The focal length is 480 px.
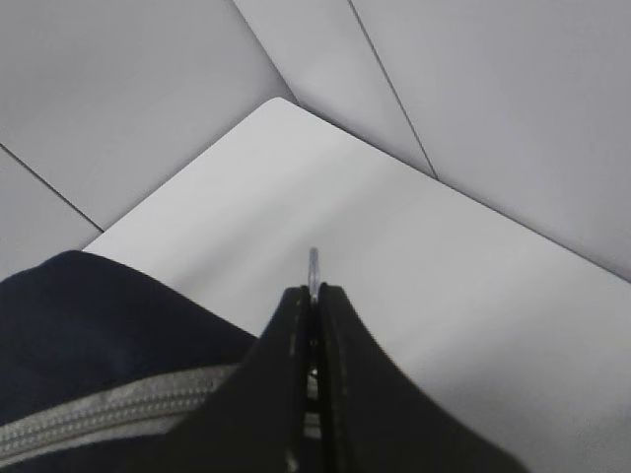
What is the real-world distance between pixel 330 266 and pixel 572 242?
0.19m

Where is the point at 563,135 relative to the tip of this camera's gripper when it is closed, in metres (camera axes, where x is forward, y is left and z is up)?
(0.104, -0.114, 0.064)

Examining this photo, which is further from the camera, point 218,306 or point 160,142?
point 160,142

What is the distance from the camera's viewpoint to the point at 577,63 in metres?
0.19

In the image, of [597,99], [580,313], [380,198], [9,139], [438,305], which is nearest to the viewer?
[597,99]

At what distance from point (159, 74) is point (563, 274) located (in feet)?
1.95

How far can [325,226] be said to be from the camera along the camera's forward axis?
451mm

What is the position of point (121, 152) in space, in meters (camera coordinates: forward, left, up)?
(0.711, 0.287, 0.097)

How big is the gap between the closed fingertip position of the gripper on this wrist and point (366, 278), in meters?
0.26

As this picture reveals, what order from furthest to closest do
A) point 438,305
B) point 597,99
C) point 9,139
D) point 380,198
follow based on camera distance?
point 9,139 > point 380,198 > point 438,305 > point 597,99

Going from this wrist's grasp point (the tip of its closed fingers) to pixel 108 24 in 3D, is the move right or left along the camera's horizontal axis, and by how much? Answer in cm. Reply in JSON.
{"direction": "left", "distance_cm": 27.2}

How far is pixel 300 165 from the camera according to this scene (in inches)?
21.88

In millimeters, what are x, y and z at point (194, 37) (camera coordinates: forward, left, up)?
(691, 175, 256)

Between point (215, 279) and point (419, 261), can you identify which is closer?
point (419, 261)

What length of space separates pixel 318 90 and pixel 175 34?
24.4 cm

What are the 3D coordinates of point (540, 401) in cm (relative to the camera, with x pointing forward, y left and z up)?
(25.0, -11.4, -9.4)

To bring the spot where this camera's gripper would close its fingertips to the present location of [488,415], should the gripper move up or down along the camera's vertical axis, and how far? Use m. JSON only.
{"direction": "down", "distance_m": 0.079}

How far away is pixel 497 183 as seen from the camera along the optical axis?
32.1cm

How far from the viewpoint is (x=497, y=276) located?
0.31 metres

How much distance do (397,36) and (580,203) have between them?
0.476 ft

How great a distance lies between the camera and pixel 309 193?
50.5 centimetres

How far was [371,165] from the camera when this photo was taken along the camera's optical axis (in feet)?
1.57

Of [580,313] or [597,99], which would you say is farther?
[580,313]

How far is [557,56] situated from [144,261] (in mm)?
527

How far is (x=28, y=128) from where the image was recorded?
0.65m

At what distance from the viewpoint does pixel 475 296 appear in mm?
313
